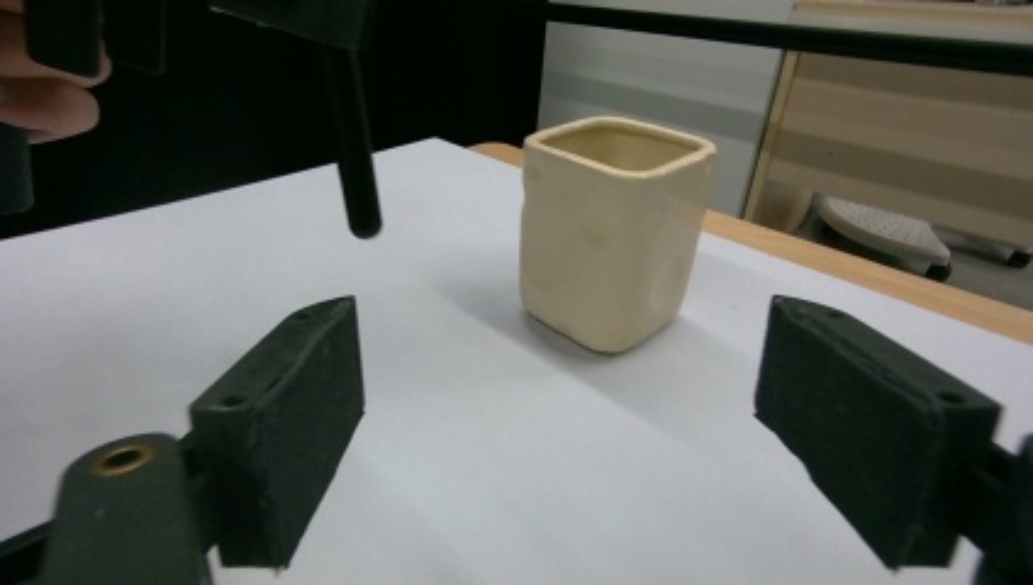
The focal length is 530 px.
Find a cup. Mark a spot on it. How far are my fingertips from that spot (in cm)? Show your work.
Where the fingertips would meet: pixel (557, 332), depth ≈ 11.2 cm
Cup: pixel (615, 232), depth ≈ 24.5 cm
Forward = object depth - fingertip depth = 24.5 - 11.2 = 13.3 cm
Right of the fingertips ≈ 3.8 cm
Down from the fingertips ≈ -3.6 cm
Straight-line distance = √(forward² + right² + down²) = √(13.3² + 3.8² + (-3.6)²) = 14.3 cm
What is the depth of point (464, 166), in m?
0.557
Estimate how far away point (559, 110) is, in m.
1.773
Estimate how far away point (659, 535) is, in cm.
20.2
